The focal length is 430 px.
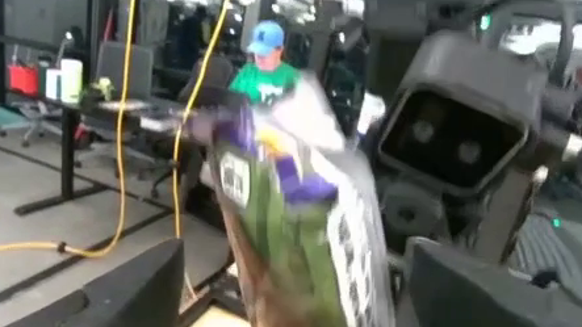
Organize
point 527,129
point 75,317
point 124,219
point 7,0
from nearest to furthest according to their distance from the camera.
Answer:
point 75,317 → point 527,129 → point 124,219 → point 7,0

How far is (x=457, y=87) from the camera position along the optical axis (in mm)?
166

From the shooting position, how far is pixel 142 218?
2.941m

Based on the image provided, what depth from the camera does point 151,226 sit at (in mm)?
2866

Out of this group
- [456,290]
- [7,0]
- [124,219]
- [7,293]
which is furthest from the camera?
[7,0]

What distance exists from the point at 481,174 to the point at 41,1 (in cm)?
502.7

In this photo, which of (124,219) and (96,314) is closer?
(96,314)

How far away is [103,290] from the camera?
0.069 metres

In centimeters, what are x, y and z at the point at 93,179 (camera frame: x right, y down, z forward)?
(-161.4, 12.8, 331.4)

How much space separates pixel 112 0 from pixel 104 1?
0.244ft

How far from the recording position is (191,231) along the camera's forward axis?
293.3cm

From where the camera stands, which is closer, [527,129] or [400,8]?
[527,129]

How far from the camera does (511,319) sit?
6.7 centimetres

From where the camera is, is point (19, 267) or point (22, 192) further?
point (22, 192)

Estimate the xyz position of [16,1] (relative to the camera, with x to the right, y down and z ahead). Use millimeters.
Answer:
(-2880, -1703, 4205)

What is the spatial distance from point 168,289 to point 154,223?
9.883 ft

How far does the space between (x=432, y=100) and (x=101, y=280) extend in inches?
5.41

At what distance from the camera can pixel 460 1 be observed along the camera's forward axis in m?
0.228

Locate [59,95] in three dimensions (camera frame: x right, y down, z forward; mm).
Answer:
(-1314, -390, 2293)

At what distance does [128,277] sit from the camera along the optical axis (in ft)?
0.249

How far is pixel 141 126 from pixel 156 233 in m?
1.001

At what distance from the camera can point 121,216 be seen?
289.7cm

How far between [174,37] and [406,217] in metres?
3.750
